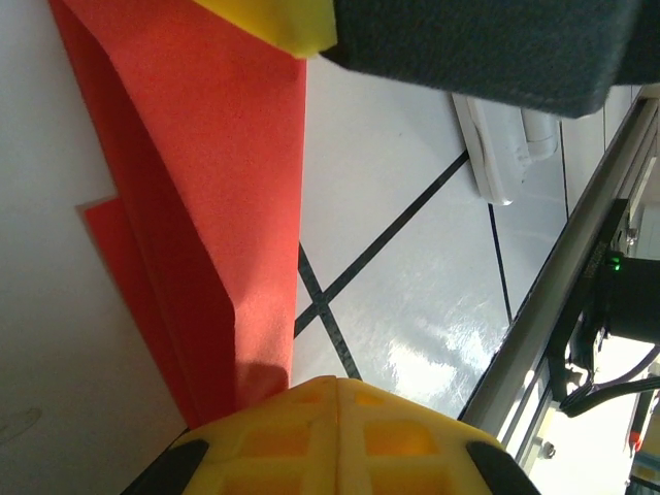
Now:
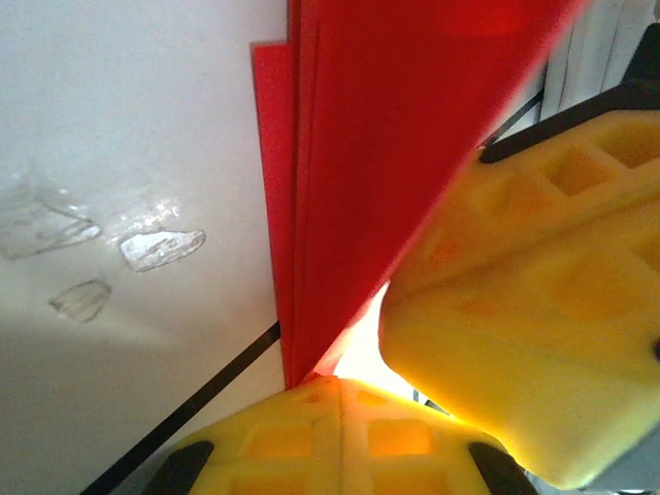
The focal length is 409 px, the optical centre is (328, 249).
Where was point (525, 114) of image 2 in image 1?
[451, 178]
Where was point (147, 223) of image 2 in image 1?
out of view
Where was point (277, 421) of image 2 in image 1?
moved
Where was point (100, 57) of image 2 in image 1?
out of view
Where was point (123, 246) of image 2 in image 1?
out of view
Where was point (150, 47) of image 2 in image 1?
out of view
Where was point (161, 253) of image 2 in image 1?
out of view
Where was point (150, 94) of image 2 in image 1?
out of view
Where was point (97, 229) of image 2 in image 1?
out of view
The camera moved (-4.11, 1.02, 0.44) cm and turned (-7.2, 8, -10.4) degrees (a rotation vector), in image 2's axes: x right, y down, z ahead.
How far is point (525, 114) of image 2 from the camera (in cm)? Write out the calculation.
Same point in image 1: (451, 178)
Lens distortion: small
Corrected for the turn = (451, 178) rotated by (7.2, -8, 10.4) degrees = (409, 146)
Parallax in x = 409 − 525 = -116 px
Pixels from centre = 409 − 328 = 81 px
Depth = (focal length × move right − pixels from centre × move ahead) / parallax = (409 × (-4.11) − 81 × 0.44) / (-116) = (-1680.99 − 35.64) / (-116) = -1716.63 / (-116) = 14.8 cm
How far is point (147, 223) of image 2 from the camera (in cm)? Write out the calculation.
Same point in image 1: out of view, so can't triangulate
Depth by eye ≈ 4.8 cm
